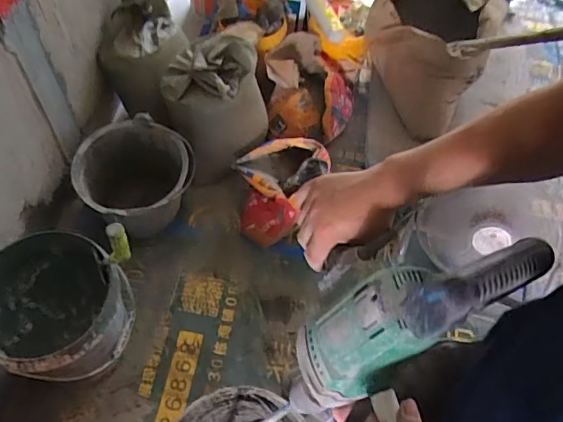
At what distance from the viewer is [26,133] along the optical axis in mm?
1229

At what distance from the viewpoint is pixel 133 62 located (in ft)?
5.081

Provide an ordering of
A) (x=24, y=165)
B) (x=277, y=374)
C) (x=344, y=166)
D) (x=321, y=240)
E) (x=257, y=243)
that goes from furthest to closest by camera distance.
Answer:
(x=344, y=166), (x=257, y=243), (x=277, y=374), (x=24, y=165), (x=321, y=240)

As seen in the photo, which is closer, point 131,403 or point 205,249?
point 131,403

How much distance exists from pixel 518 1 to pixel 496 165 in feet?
7.468

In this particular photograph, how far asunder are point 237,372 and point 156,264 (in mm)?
396

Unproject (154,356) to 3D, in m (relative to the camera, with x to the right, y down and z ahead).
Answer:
(-0.344, 0.394, 1.390)

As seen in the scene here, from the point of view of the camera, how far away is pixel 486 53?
4.842 feet

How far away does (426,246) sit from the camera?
1553 millimetres

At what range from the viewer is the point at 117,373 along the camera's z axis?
1354 mm

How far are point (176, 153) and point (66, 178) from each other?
330mm

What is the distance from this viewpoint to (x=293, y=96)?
173.1 cm

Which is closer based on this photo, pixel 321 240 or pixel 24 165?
pixel 321 240

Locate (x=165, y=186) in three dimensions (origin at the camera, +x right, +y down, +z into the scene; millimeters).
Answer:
(-349, -74, 1512)

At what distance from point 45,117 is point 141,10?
468 millimetres

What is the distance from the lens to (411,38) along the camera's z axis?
1.467m

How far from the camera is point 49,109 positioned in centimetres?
135.7

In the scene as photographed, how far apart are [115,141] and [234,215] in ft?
1.403

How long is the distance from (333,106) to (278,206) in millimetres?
518

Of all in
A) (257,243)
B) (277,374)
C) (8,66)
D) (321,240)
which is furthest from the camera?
(257,243)

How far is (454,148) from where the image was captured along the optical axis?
1.710 ft

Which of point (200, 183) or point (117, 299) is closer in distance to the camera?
point (117, 299)

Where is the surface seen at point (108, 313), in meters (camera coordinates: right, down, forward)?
(-0.374, 0.222, 1.102)
